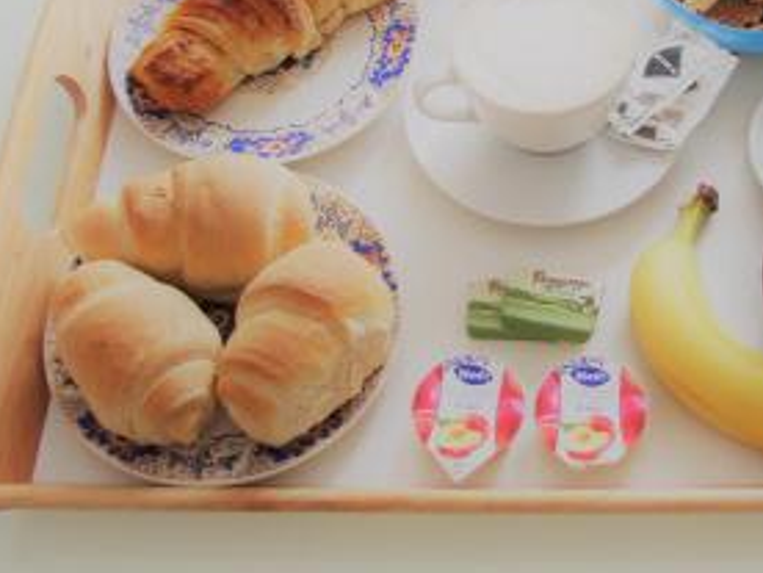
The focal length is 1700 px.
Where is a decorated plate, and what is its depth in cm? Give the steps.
Pixel: (222, 433)
Endpoints: (125, 471), (391, 267)
Size in the image = sqrt((391 - 125)**2 + (471 - 267)**2) = 335 px
Physical size ~ 15.4 cm
Depth = focal length * physical size / size in the image = 1700 * 15.4 / 335 = 78.1 cm
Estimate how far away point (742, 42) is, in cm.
90.1
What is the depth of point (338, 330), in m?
0.768
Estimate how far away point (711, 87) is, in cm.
88.6
